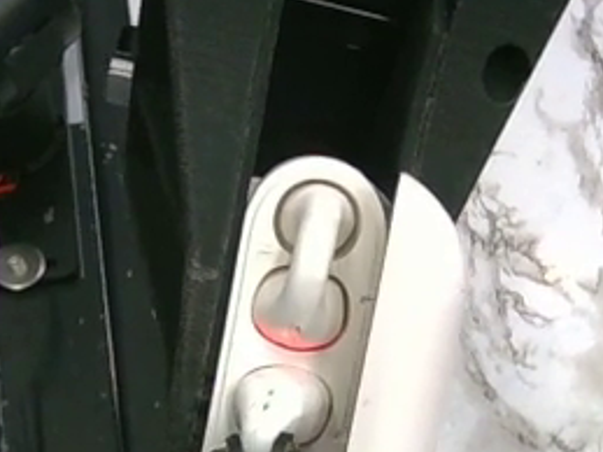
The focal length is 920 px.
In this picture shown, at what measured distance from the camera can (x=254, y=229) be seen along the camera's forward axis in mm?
153

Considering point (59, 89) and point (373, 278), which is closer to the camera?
point (373, 278)

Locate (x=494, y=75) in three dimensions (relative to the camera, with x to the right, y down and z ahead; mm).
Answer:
(33, -25, 160)

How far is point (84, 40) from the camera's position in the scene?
61.9cm

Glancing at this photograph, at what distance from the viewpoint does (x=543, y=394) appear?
1.667 feet

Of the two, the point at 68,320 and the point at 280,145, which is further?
the point at 68,320

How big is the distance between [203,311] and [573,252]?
440mm

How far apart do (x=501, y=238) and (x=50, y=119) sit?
0.912ft

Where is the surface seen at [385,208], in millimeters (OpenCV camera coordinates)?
(14, -3, 156)

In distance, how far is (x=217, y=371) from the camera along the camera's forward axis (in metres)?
0.155

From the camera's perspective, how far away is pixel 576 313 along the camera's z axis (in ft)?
1.755

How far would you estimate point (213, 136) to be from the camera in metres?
0.154

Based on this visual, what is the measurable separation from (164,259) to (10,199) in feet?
1.319

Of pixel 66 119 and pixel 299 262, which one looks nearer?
pixel 299 262

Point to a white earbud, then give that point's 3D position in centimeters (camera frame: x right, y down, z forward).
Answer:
[289,408], at (-0.2, 3.0, 14.6)

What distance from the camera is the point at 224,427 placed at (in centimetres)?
15.2

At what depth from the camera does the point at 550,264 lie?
551 mm

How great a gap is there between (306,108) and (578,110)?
45.2cm
